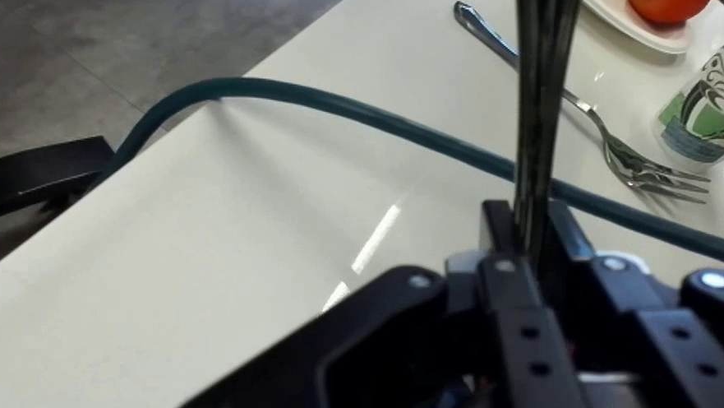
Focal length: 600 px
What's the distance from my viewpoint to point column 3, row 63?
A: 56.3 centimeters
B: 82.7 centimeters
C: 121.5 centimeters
C: 121.5 centimeters
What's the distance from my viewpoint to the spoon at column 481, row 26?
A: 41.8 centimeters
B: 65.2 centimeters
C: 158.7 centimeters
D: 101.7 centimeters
A: 41.8 centimeters
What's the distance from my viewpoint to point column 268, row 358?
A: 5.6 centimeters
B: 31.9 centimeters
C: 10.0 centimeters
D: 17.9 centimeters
C: 10.0 centimeters
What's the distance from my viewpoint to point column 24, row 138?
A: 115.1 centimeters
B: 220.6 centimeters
A: 115.1 centimeters
